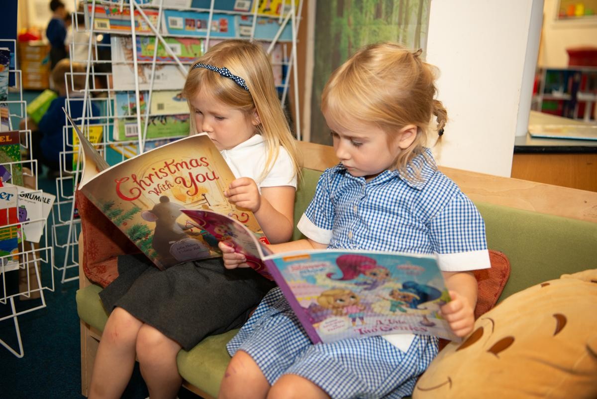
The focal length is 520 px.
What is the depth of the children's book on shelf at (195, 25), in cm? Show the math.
Edge pixels: (164, 22), (235, 26)
Actual span ≈ 27.7 cm
Span in pixels = √((235 − 164)² + (26 − 22)²) = 71 px
Distance = focal length × actual span ÷ span in pixels = 520 × 27.7 ÷ 71 = 202.9 cm
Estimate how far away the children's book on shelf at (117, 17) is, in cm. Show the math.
Edge pixels: (86, 14), (157, 20)
Actual span ≈ 25.4 cm
Span in pixels = √((157 − 86)² + (20 − 14)²) = 71 px
Distance = focal length × actual span ÷ span in pixels = 520 × 25.4 ÷ 71 = 186.0 cm
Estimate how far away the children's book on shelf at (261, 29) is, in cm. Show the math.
Edge pixels: (236, 27), (291, 32)
Actual span ≈ 23.8 cm
Span in pixels = √((291 − 236)² + (32 − 27)²) = 55 px
Distance = focal length × actual span ÷ span in pixels = 520 × 23.8 ÷ 55 = 225.0 cm
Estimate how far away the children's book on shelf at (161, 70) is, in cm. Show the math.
Edge pixels: (111, 75), (185, 75)
Actual span ≈ 27.6 cm
Span in pixels = 185 − 111 = 74 px
Distance = focal length × actual span ÷ span in pixels = 520 × 27.6 ÷ 74 = 193.9 cm
